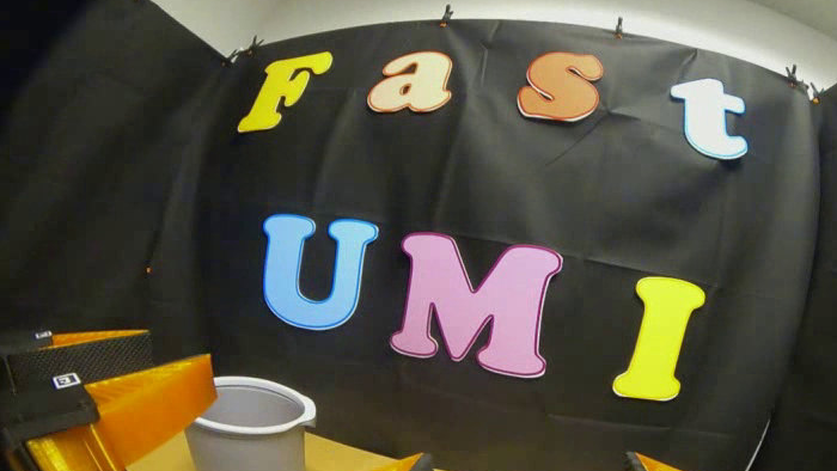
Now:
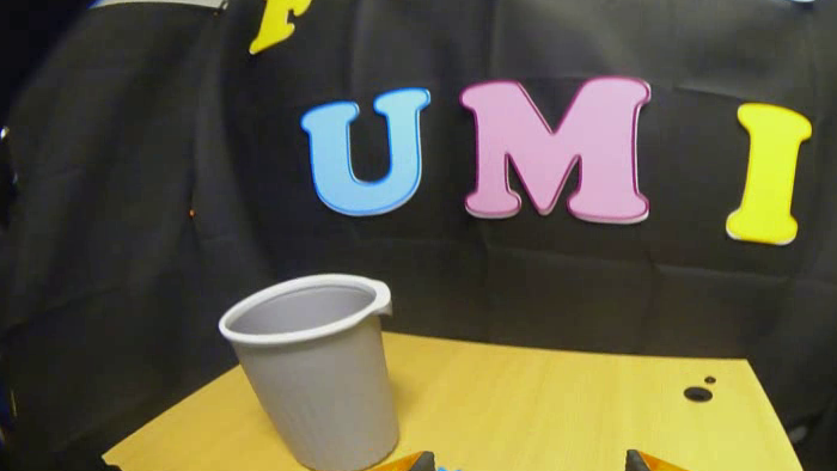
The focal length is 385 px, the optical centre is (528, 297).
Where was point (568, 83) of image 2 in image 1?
[494, 245]
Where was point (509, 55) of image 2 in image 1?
[453, 204]
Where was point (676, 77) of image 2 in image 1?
[588, 248]
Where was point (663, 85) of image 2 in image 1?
[575, 256]
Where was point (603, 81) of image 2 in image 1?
[523, 249]
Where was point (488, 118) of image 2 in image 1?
[421, 268]
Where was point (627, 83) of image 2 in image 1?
[543, 253]
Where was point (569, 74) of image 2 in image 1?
[496, 238]
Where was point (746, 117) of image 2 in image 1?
[644, 289]
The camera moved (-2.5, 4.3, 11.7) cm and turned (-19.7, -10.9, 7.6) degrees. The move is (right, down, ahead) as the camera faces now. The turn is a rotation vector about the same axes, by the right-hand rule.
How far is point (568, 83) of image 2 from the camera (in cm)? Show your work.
Same point in image 1: (494, 245)
Lens distortion: too large to triangulate
Estimated depth ≈ 51.6 cm
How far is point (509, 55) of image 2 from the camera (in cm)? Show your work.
Same point in image 1: (453, 204)
Lens distortion: too large to triangulate
Estimated depth ≈ 50.7 cm
